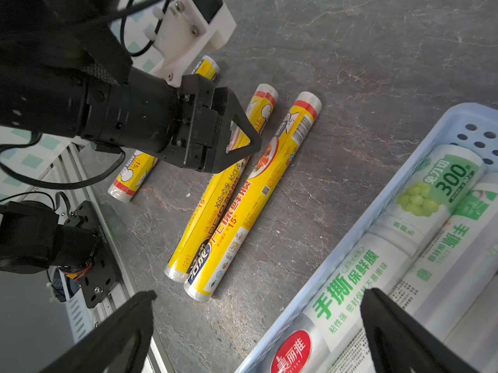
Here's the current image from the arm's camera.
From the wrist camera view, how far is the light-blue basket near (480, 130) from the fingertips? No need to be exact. About 10 inches.
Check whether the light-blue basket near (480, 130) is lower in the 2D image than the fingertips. No.
